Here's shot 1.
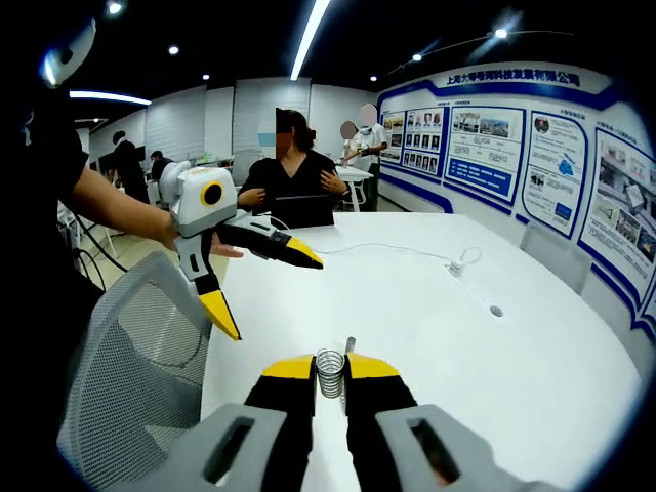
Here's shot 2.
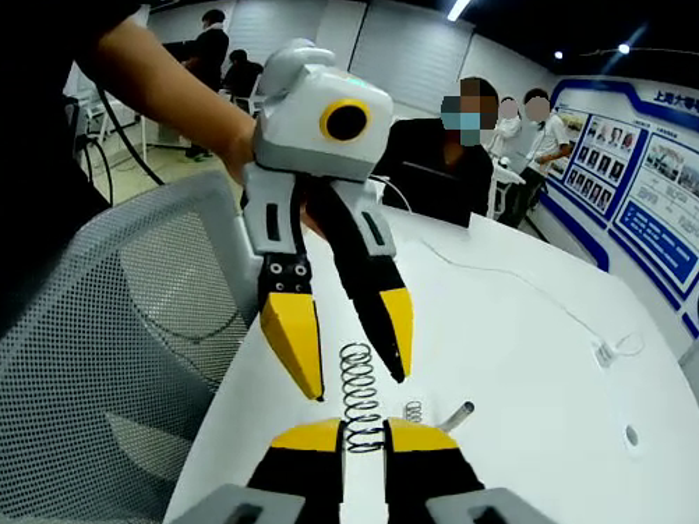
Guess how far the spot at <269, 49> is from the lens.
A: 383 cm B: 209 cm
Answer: A
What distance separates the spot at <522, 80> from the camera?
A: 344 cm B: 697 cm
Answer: A
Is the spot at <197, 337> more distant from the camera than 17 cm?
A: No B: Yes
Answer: B
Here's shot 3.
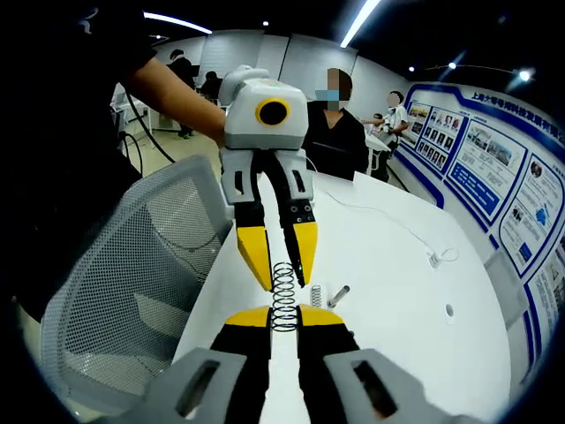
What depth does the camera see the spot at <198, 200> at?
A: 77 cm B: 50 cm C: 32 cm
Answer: C
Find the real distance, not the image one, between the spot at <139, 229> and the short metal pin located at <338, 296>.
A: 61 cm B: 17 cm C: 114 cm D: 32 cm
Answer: D
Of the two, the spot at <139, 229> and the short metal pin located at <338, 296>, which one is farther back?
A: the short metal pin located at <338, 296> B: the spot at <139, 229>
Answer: A
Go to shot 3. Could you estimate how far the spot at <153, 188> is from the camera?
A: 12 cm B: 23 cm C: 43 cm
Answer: B
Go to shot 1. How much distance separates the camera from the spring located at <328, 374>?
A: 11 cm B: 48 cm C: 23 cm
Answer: A
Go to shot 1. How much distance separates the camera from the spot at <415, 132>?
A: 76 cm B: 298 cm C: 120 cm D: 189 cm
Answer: B
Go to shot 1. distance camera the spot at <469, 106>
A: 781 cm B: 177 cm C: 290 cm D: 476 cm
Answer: B
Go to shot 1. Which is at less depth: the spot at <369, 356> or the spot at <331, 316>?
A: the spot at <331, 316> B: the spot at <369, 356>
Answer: B
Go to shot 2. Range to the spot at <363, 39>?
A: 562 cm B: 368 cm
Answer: B
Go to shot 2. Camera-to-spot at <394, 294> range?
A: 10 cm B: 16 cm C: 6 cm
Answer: B
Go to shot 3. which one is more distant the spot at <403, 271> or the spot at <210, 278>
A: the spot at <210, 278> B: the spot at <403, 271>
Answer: B
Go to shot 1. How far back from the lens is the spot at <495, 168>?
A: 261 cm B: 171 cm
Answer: B
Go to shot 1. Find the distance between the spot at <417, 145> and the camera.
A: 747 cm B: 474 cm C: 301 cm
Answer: C
